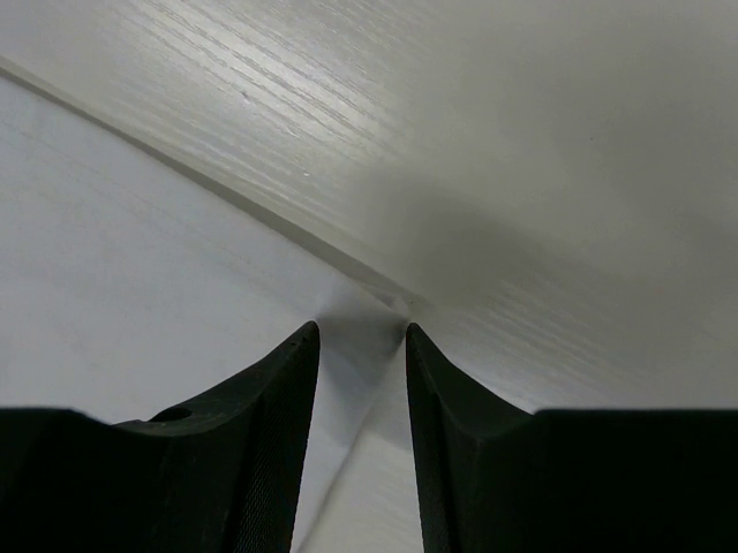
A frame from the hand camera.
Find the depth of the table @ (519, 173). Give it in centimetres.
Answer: 13.6 centimetres
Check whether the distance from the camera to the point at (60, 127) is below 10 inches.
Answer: yes
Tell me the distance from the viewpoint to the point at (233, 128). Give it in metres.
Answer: 0.142 metres
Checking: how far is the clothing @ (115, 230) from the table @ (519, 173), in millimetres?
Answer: 139 millimetres
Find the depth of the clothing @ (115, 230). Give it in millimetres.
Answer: 159 millimetres
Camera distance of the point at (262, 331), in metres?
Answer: 0.166 metres
